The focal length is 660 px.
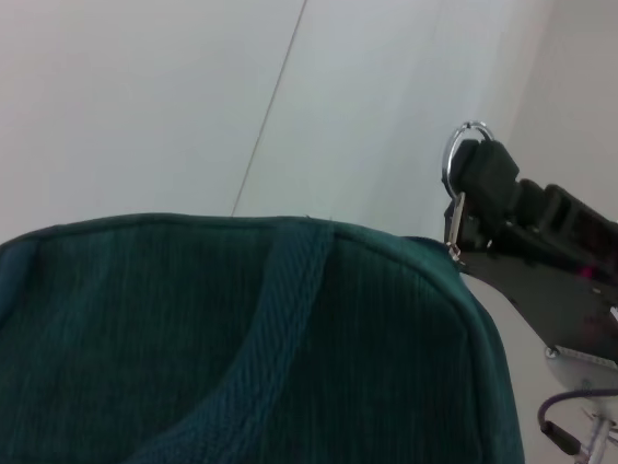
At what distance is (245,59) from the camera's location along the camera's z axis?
23.88 inches

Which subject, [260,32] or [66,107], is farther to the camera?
[260,32]

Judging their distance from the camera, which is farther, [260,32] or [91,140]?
[260,32]

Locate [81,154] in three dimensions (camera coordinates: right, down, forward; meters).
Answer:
(-0.164, -0.056, 0.479)

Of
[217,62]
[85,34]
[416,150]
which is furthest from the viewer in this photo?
[416,150]

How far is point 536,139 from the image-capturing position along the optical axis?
145.5 cm

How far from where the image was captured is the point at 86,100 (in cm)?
46.9

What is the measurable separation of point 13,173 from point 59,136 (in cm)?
4.2

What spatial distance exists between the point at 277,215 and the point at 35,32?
364 millimetres

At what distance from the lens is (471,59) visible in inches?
43.57

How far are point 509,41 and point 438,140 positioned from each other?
0.31m

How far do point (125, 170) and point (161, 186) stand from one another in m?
0.05

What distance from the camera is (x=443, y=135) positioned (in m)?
1.09

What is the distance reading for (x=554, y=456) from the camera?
1.30 m

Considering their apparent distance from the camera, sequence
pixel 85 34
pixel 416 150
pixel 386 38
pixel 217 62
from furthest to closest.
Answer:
pixel 416 150, pixel 386 38, pixel 217 62, pixel 85 34

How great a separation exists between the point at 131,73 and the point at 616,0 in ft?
4.21

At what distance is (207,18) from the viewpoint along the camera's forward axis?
546mm

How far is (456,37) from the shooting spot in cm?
102.4

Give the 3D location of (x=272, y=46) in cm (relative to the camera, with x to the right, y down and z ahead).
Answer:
(-3.4, -17.7, 63.5)

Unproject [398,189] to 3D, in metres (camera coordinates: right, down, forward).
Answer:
(0.135, -0.064, 1.010)

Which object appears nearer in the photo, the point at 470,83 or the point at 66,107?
the point at 66,107

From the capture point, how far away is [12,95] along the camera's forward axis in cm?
41.8

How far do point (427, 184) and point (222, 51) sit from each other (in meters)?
0.59
